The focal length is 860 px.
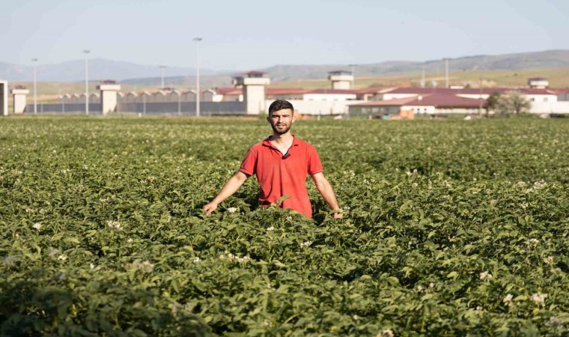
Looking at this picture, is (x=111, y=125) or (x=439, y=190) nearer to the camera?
(x=439, y=190)

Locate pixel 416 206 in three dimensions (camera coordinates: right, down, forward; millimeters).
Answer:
(1631, 467, 10672)

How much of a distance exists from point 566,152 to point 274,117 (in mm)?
19872

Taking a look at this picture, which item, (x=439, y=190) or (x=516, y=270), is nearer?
(x=516, y=270)

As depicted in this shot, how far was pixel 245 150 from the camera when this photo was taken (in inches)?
1166

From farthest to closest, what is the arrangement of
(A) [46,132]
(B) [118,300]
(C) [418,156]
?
1. (A) [46,132]
2. (C) [418,156]
3. (B) [118,300]

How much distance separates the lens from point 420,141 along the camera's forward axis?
37.7 metres

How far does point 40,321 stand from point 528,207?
7088 mm

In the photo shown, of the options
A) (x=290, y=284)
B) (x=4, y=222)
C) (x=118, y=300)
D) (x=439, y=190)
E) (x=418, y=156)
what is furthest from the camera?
(x=418, y=156)

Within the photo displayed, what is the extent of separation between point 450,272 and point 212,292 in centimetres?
204

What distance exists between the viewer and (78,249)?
310 inches

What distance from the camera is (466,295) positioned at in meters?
6.91

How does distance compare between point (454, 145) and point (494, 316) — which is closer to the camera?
point (494, 316)

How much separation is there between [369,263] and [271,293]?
170 centimetres

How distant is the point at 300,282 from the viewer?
698cm

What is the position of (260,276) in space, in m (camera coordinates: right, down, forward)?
(-0.19, 0.86, 6.89)

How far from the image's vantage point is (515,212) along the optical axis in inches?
408

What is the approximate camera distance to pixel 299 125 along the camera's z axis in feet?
226

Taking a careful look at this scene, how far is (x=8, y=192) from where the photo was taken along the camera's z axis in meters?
12.3

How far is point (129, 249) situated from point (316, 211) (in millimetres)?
3988

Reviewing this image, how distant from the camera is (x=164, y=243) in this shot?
870 centimetres

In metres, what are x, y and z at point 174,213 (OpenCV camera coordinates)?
(-1.33, 0.55, 10.48)

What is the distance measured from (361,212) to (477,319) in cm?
410
